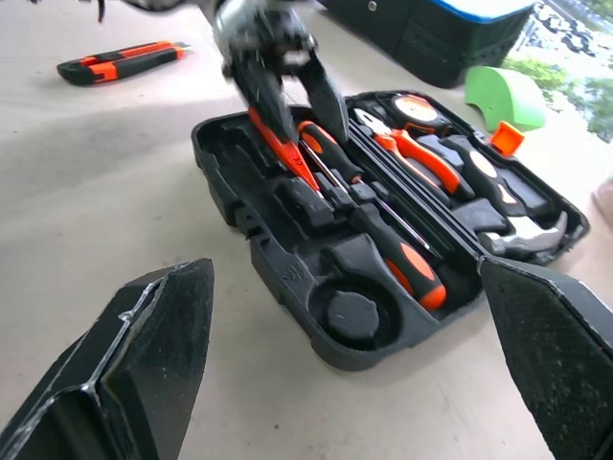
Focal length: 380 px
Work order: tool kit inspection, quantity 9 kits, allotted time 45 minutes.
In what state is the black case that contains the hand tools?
Open and lying flat

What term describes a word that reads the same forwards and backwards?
A palindrome

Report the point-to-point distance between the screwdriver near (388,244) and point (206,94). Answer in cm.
25.7 cm

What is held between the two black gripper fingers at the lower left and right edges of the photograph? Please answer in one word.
Nothing

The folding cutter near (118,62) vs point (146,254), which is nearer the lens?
Point (146,254)

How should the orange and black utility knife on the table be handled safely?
Grasp it by its handle and keep clear of the blade end.

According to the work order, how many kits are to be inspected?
The work order specifies 9 kits.

